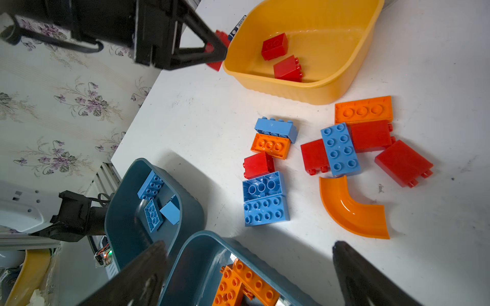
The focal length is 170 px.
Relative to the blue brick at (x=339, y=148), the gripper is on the left.
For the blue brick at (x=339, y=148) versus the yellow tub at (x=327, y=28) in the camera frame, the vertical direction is down.
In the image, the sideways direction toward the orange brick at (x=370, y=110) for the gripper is right.
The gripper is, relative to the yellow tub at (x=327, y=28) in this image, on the left.
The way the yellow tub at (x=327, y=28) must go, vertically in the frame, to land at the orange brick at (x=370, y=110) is down.
